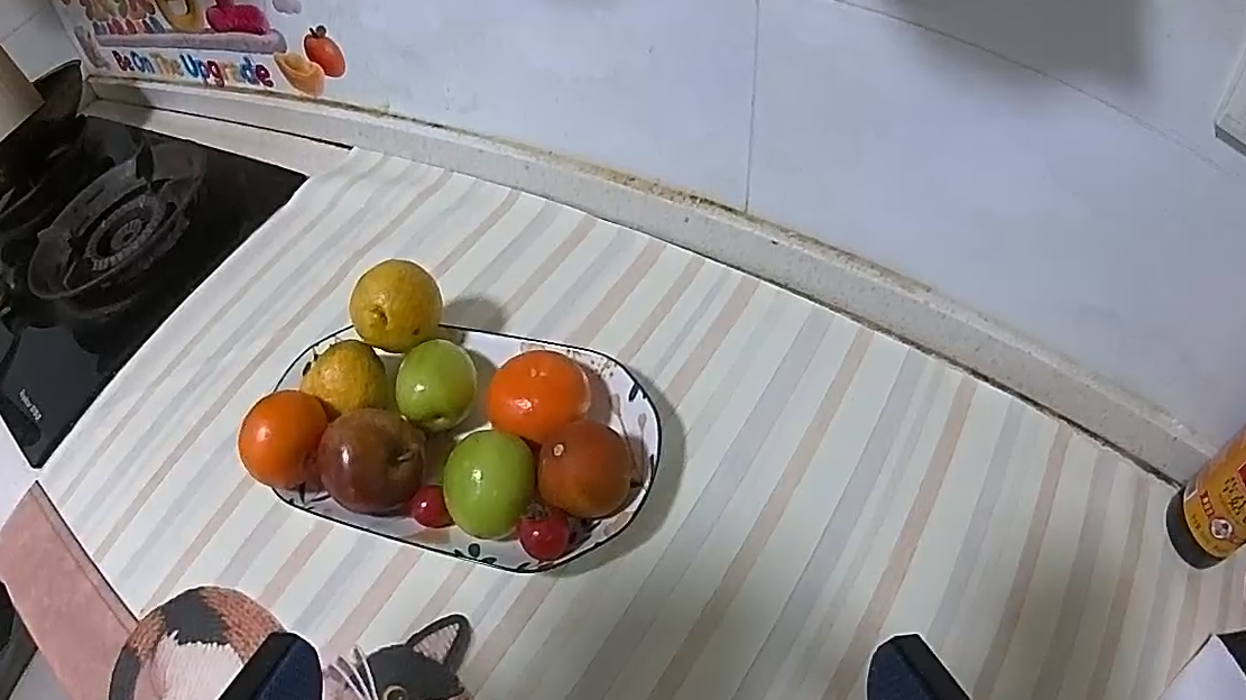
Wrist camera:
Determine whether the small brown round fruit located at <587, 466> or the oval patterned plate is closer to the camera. The small brown round fruit.
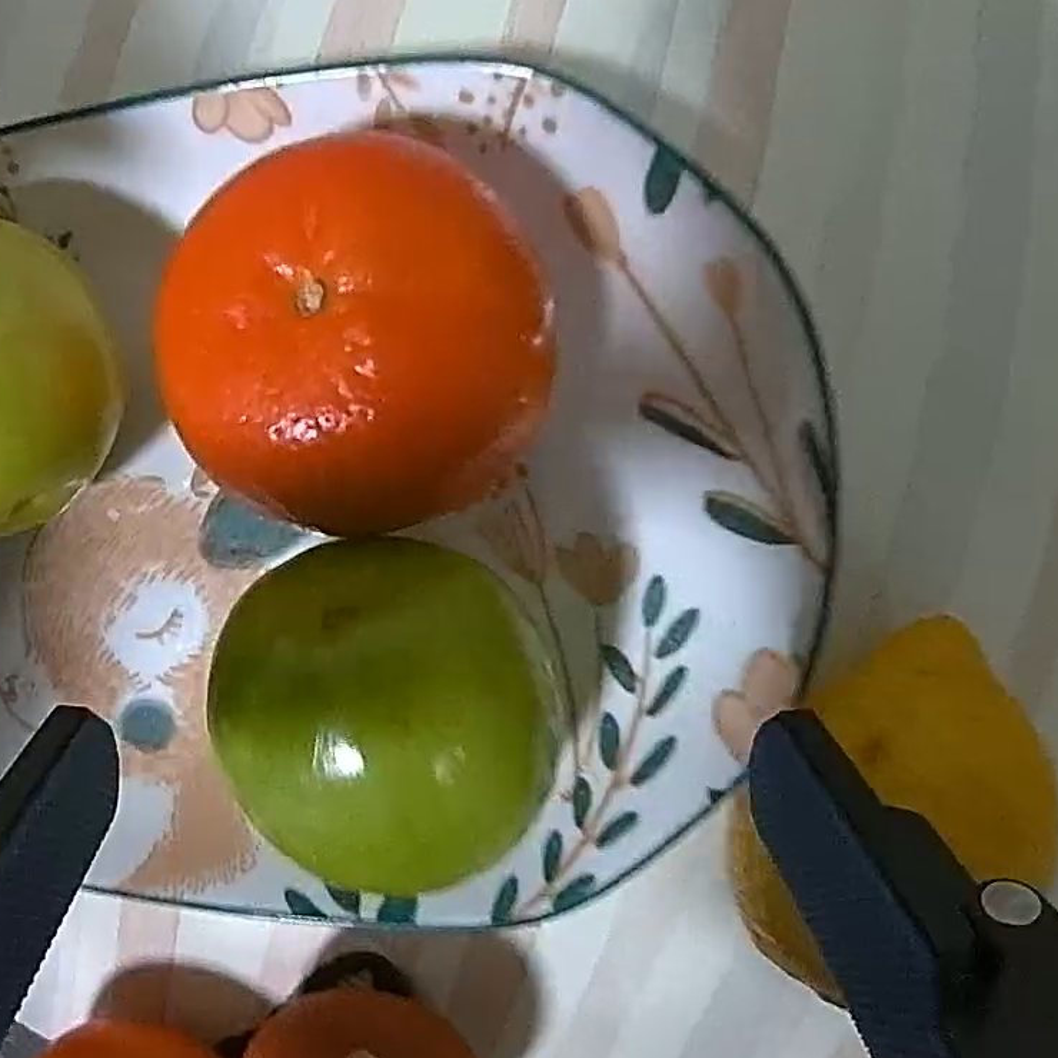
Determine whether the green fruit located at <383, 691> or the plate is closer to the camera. The green fruit.
